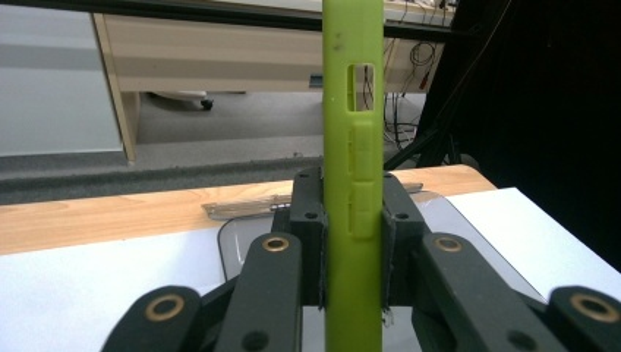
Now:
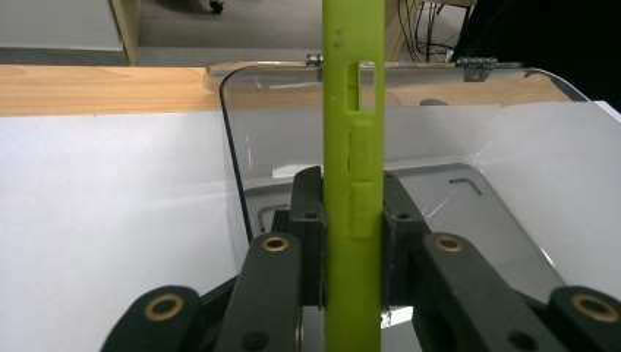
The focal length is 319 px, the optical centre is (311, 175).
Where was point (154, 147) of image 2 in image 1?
[167, 261]
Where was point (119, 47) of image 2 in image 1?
[119, 148]
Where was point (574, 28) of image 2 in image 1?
[511, 110]
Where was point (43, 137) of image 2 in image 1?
[87, 260]
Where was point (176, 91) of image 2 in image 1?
[180, 211]
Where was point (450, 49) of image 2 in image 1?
[416, 126]
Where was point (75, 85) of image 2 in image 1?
[105, 213]
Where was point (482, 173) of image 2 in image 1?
hidden
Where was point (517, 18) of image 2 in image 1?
[463, 104]
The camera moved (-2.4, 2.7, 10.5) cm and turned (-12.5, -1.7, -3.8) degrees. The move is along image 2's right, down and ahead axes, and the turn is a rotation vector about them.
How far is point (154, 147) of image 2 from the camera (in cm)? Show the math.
Match in image 1: (167, 261)
Lens distortion: small
Corrected for the turn = (167, 261) rotated by (12.5, 1.7, 3.8) degrees = (180, 180)
Disparity in y = 180 - 147 = 33 px
Pixels from centre = 180 - 175 = 5 px
Depth = (focal length * move down - pixels from centre * move ahead) / disparity = (319 * 2.7 - 5 * 10.5) / 33 = (861.3 - 52.5) / 33 = 808.8 / 33 = 24.5 cm
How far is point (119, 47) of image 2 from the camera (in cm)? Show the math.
Match in image 1: (119, 148)
Lens distortion: small
Corrected for the turn = (119, 148) rotated by (12.5, 1.7, 3.8) degrees = (128, 64)
Disparity in y = 64 - 47 = 17 px
Pixels from centre = 64 - 175 = -111 px
Depth = (focal length * move down - pixels from centre * move ahead) / disparity = (319 * 2.7 - (-111) * 10.5) / 17 = (861.3 - (-1165.5)) / 17 = 2026.8 / 17 = 119.2 cm
